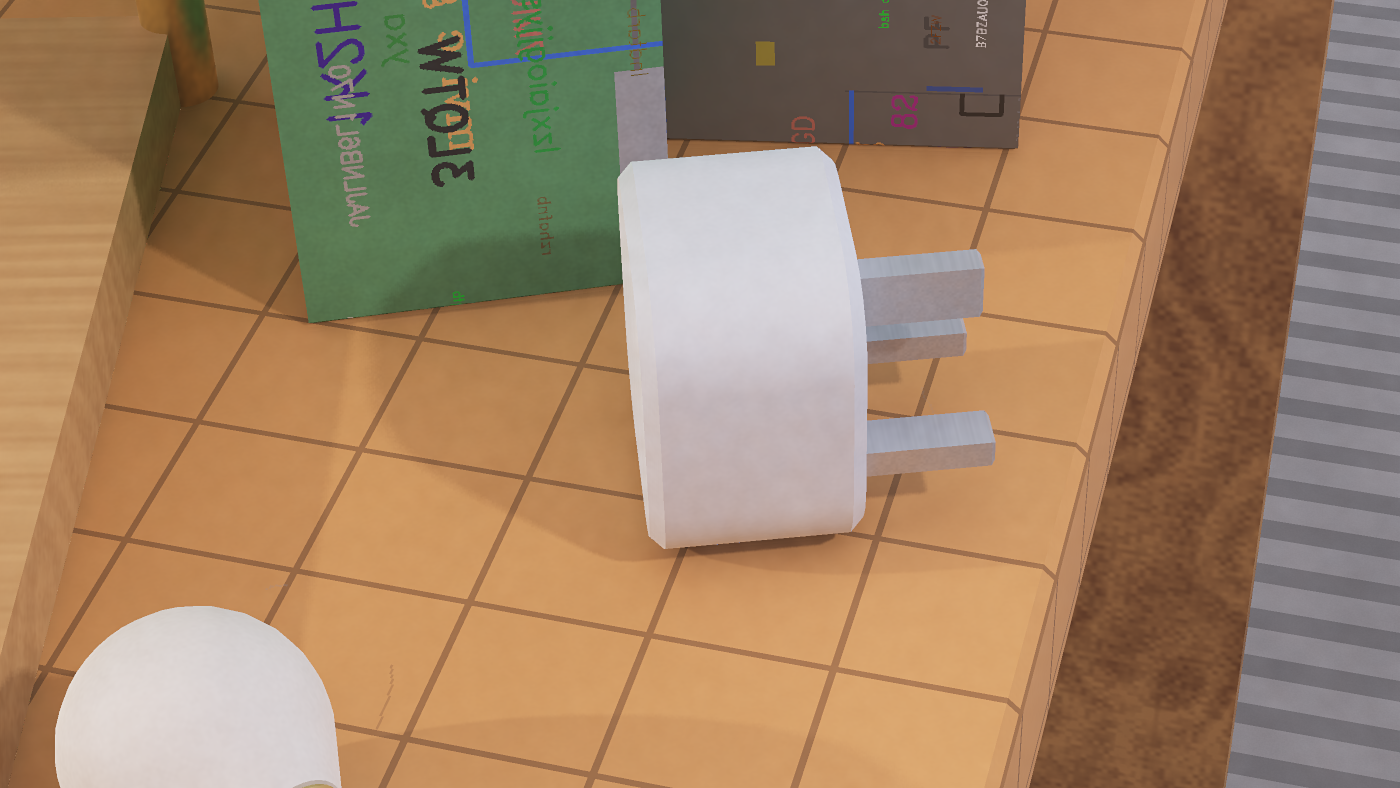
**Is it point [570, 296] or the plug near [776, 348] that's farther from the camera?**
point [570, 296]

**ok so point [948, 183] and point [305, 771], which one is further away from the camera in this shot**
point [948, 183]

**Which of these two is further from the camera: point [246, 642], point [413, 197]?**
point [413, 197]

**I want to know how far the plug near [776, 348] is from point [246, 642].**
7.3 centimeters

**Which of these is closer to the viewer: point [62, 520] or point [185, 74]?**
point [62, 520]

**Let me check the distance from point [948, 183] to point [570, 296].**
6.2 centimeters

**Please estimate how far point [413, 197] lies from point [62, 520].**
6.7 centimeters

